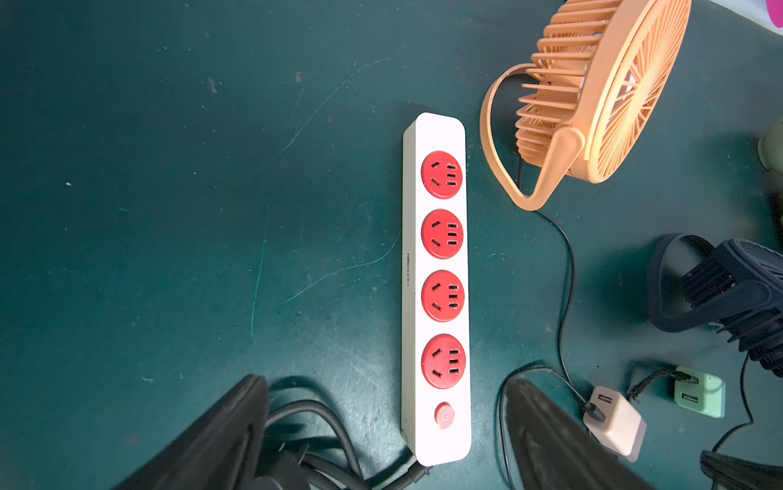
Prompt: When handing tools across in bottom-to-top image order, which of the power strip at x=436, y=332 or the red switch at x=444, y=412 passes over last?
Response: the power strip

Prompt: Suppose a grasp at the current spot misses the orange desk fan. Seen from the camera, which side of the orange desk fan did the empty grasp land on, right or left?
Response: left

Prompt: Project the centers of the power strip and the orange desk fan onto the image's horizontal axis. Which end of the resulting interval, right or left, comes from the power strip?
Response: left

